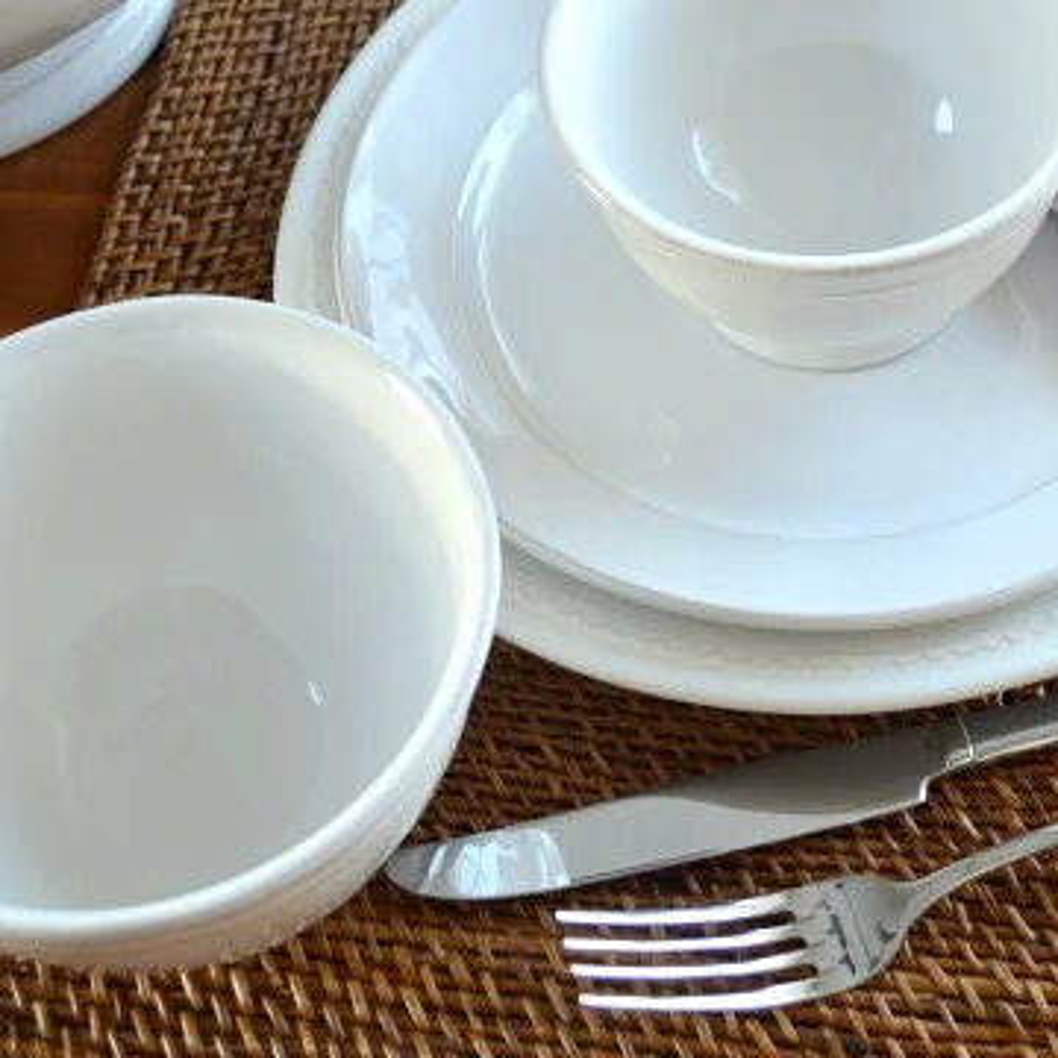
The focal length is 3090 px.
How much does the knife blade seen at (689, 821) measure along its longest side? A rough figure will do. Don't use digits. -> one hundred twenty-four millimetres
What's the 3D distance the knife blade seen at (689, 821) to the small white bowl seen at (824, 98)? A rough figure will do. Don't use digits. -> one hundred ninety-eight millimetres
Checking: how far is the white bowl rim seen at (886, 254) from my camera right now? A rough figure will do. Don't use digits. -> six hundred fifty-eight millimetres
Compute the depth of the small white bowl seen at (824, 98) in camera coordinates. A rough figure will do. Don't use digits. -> seven hundred seventy-two millimetres
